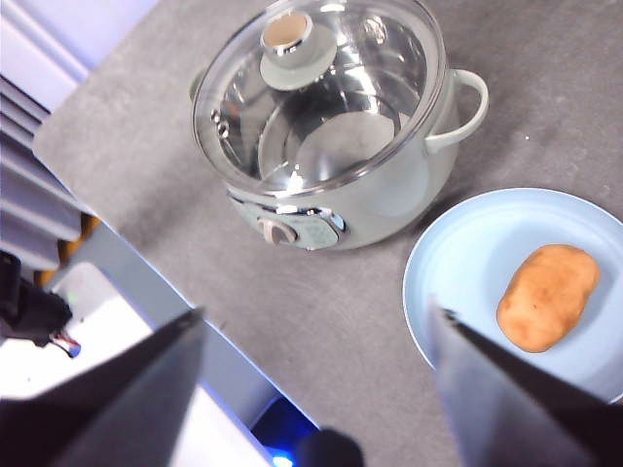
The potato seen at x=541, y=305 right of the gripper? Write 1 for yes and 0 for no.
1
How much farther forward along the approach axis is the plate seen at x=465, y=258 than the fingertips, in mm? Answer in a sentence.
The along-axis distance from the fingertips to the plate seen at x=465, y=258 works out to 265 millimeters.
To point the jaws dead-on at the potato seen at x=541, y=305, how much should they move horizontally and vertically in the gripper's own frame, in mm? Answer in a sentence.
The in-plane displacement from the gripper axis to the potato seen at x=541, y=305 amounts to 168 millimeters to the right and 100 millimeters down.
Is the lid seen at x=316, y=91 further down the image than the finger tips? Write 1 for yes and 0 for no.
0.
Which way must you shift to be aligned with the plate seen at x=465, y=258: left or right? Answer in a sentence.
In the photo, the plate seen at x=465, y=258 is found to the right of the gripper.
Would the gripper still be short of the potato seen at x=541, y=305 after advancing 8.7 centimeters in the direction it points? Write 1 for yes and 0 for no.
1
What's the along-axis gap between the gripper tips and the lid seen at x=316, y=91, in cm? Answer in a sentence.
The lid seen at x=316, y=91 lies ahead of the gripper tips, along the gripper axis, by 40.8 centimeters.
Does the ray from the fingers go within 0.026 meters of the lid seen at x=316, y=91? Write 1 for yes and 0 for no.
0
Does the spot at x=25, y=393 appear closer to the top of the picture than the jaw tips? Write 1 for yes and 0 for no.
0.
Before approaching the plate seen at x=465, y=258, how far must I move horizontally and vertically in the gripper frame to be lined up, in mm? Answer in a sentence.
The in-plane displacement from the gripper axis to the plate seen at x=465, y=258 amounts to 140 millimeters to the right and 102 millimeters down.
